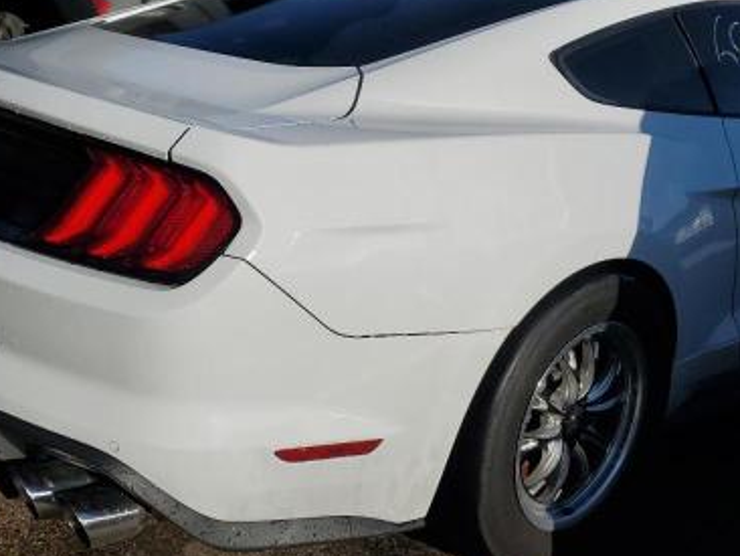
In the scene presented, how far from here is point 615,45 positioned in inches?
116

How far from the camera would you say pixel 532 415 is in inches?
109

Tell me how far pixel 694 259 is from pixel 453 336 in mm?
879

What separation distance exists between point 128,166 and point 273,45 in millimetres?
766

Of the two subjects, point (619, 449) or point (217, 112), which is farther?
point (619, 449)

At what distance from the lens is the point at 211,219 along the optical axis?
2.10m

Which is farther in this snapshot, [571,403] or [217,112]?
[571,403]

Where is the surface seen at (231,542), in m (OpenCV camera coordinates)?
(-0.27, 0.52, 2.22)

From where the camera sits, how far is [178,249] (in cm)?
211

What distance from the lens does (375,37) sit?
9.24 ft

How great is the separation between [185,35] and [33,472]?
1.25 meters

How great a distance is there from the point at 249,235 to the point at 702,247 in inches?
53.6

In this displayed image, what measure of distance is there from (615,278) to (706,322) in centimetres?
50

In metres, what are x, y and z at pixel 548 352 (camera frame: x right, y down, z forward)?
(0.41, 0.17, 2.53)

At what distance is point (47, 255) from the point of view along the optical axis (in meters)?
2.22

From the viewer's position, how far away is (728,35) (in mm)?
3287

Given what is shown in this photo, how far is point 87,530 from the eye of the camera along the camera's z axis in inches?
88.1

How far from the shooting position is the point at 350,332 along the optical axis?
2193 millimetres

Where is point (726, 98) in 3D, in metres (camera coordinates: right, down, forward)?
(1.02, -0.52, 3.14)

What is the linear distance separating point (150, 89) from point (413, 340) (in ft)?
2.63

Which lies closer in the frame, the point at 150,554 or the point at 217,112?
the point at 217,112
